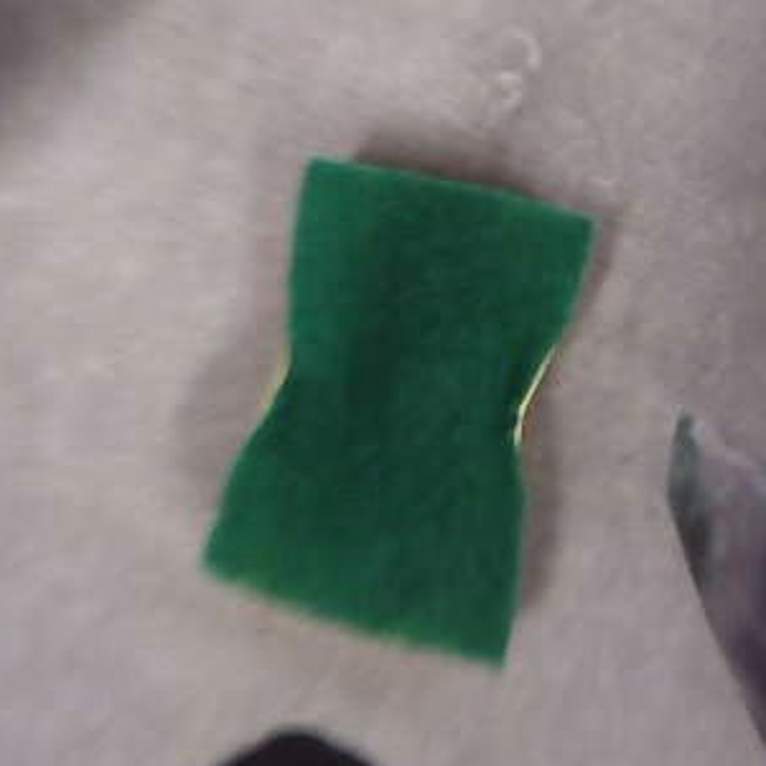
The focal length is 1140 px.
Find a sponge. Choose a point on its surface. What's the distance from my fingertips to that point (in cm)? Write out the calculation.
Where the fingertips would meet: pixel (276, 439), depth ≈ 13.4 cm
Sponge: pixel (372, 500), depth ≈ 24.9 cm
Forward = object depth - fingertip depth = 24.9 - 13.4 = 11.5 cm
Right of the fingertips ≈ 2.1 cm
Down from the fingertips ≈ 3.5 cm
Distance = √(forward² + right² + down²) = √(11.5² + 2.1² + 3.5²) = 12.2 cm
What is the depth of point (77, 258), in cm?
30.1
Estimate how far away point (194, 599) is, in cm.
27.9
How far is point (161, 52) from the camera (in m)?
0.313
